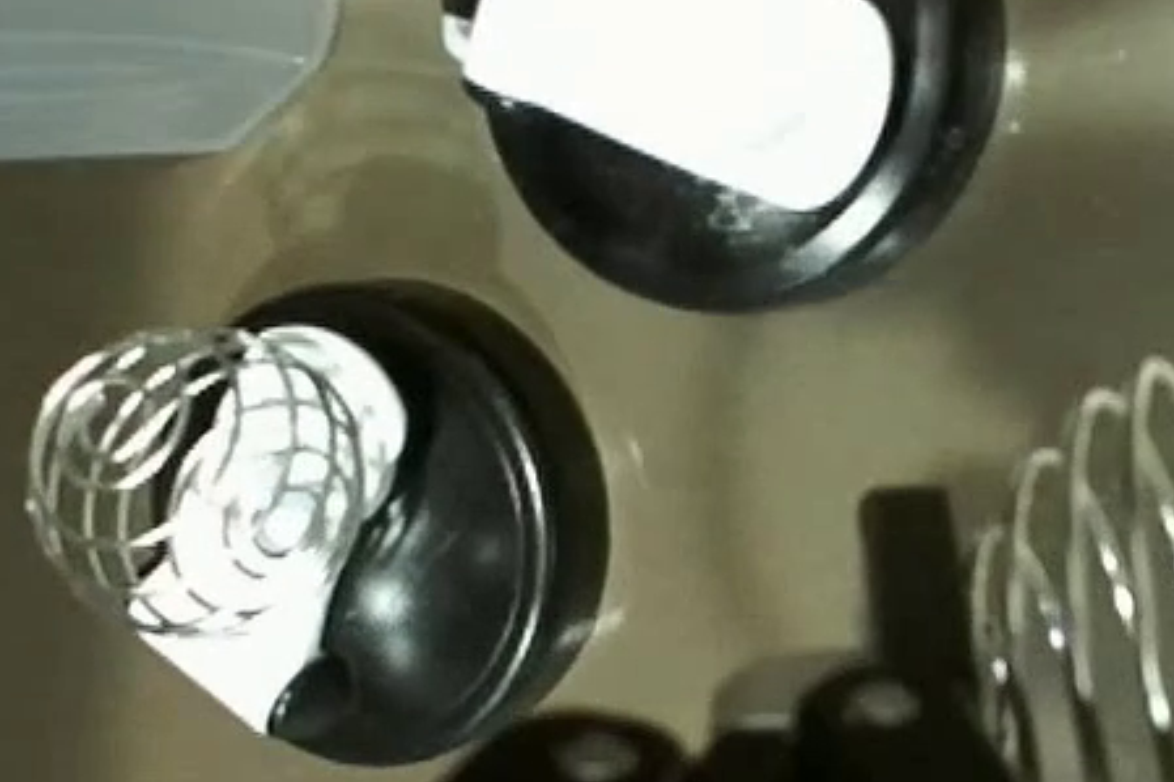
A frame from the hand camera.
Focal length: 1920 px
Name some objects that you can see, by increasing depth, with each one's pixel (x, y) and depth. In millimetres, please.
- wire whisk ball: [200, 479]; 343 mm
- black bottle lid: [477, 581]; 358 mm

